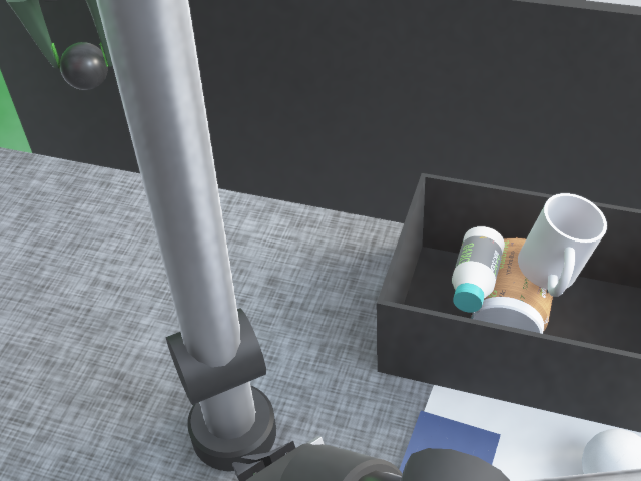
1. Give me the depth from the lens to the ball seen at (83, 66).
roughly 103.6 cm
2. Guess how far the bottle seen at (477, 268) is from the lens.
roughly 91.9 cm
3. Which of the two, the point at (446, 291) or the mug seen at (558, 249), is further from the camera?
the point at (446, 291)
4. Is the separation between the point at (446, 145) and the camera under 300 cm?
yes
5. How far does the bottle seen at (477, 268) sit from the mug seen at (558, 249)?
roughly 8.3 cm
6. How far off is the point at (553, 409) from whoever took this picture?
roughly 93.2 cm
